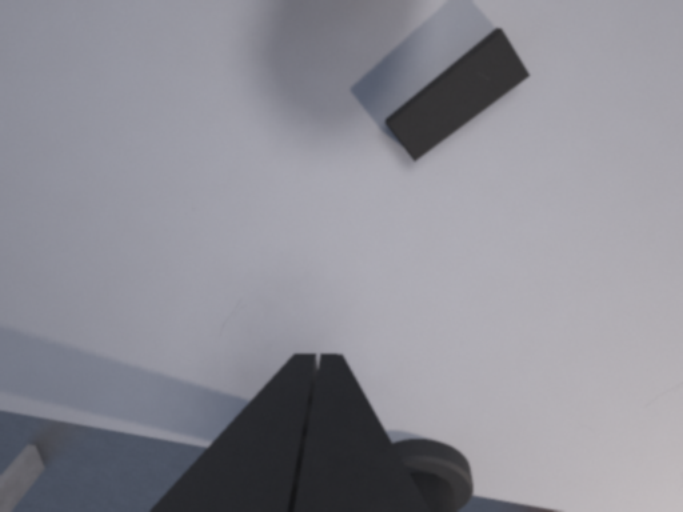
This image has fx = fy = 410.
[INFO] jaw tip to the block distance: 16.3 centimetres
[INFO] camera range to the surface at [618, 139]: 22.6 centimetres
[INFO] finger-to-surface at [668, 336] gap: 28.8 centimetres
